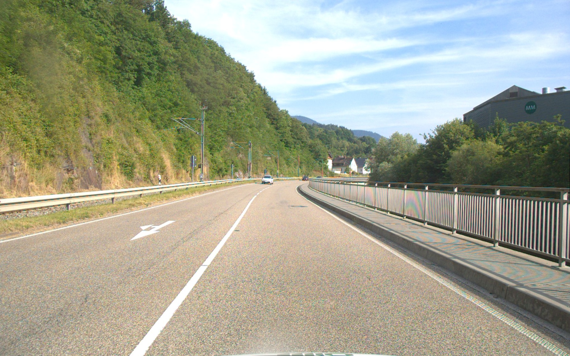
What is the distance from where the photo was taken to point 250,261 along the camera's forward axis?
28.0 ft

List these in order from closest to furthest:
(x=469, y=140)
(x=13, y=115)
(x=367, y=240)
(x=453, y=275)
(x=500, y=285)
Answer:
(x=500, y=285), (x=453, y=275), (x=367, y=240), (x=13, y=115), (x=469, y=140)

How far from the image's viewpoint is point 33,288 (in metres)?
6.25

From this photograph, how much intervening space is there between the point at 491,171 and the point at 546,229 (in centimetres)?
5264

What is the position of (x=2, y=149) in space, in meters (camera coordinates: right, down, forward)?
(-15.67, -1.31, 26.17)

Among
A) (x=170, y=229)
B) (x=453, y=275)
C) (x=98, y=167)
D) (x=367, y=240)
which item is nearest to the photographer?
(x=453, y=275)

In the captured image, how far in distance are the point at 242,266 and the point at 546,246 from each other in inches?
203

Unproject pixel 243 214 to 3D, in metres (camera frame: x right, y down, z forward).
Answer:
(-1.83, 1.51, 18.97)

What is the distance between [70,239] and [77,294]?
17.7 ft

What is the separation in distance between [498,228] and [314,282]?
16.4 feet

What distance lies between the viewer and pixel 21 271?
732 cm

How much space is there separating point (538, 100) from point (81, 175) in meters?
69.9

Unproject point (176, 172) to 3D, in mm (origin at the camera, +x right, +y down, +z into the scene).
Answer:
(-16842, -387, 71203)

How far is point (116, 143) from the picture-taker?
4601 centimetres

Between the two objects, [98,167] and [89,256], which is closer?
[89,256]

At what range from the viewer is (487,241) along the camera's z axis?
1054cm

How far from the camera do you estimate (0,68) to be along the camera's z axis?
1040 inches

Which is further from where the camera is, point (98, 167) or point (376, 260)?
point (98, 167)

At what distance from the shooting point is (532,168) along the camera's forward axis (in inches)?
1983

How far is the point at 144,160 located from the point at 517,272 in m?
53.4

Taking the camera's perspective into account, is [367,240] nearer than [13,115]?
Yes

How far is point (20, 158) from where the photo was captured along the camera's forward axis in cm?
2810

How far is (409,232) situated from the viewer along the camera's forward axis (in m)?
12.1
